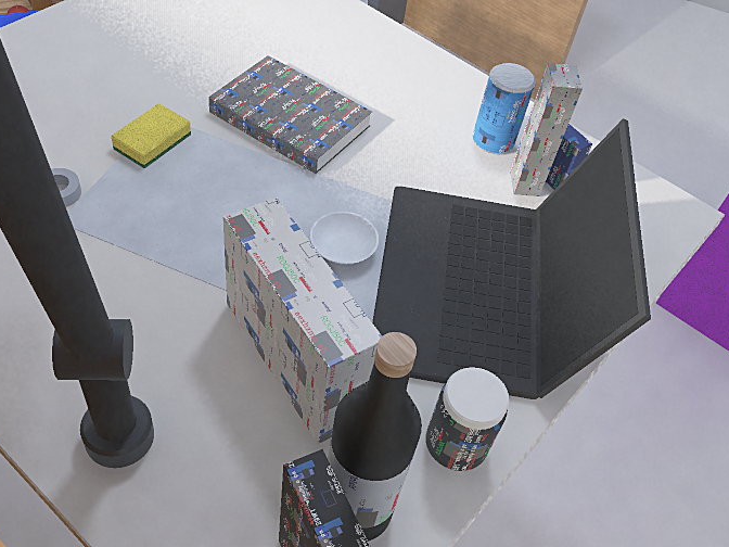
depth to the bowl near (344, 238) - 104.7 cm
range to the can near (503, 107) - 112.1 cm
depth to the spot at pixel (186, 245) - 101.5 cm
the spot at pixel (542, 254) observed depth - 103.8 cm
